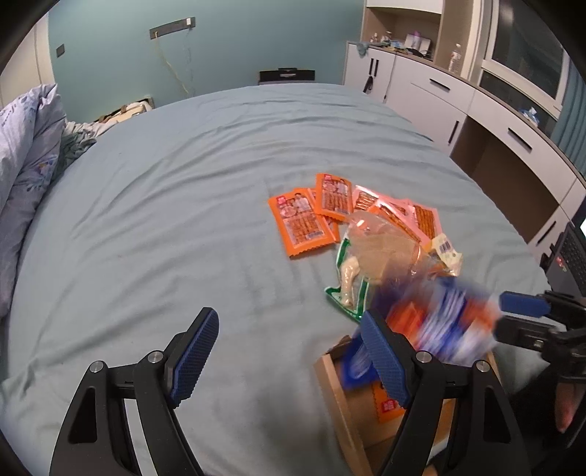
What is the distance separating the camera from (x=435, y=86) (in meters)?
0.760

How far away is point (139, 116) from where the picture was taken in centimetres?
62.4

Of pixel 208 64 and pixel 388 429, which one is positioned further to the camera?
pixel 208 64

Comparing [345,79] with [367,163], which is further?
[345,79]

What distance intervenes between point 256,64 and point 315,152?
1.421 meters

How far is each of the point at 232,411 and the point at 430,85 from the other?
143.3 centimetres

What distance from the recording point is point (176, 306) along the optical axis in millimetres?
234

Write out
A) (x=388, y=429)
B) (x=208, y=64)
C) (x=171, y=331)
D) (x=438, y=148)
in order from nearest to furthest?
(x=388, y=429), (x=171, y=331), (x=438, y=148), (x=208, y=64)

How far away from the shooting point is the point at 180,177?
1.197 ft

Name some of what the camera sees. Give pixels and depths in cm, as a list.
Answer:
- bed sheet [183,220]: 30.7 cm

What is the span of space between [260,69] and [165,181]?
1.482m

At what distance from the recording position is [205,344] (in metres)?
0.090

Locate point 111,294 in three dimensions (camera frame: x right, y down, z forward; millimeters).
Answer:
(-242, 61, 231)

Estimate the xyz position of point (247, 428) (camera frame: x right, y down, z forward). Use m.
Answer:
(-0.042, 0.173, 0.166)

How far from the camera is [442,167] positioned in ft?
1.404

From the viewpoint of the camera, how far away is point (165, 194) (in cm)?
33.9

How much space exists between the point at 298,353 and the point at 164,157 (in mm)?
459

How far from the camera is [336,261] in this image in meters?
0.278
